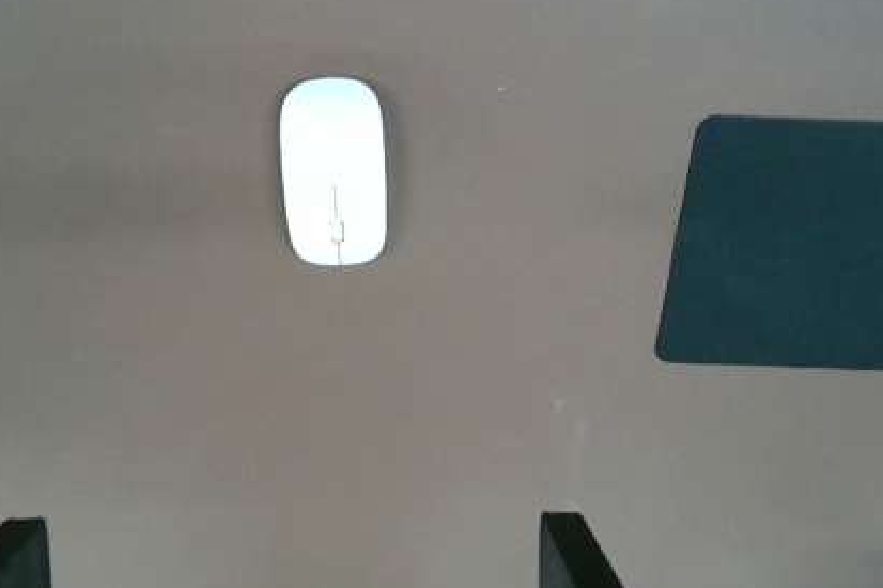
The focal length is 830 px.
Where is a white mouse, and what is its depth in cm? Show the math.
Location: (332, 112)
Edges: (328, 77), (339, 263)
Apparent size = sqrt((339 - 328)**2 + (263 - 77)**2) = 186 px
Real size ~ 11.1 cm
Distance from the camera = focal length * real size / apparent size = 830 * 11.1 / 186 = 49.5 cm
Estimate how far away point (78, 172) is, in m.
0.488
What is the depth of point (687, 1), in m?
0.446
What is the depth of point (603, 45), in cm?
45.6
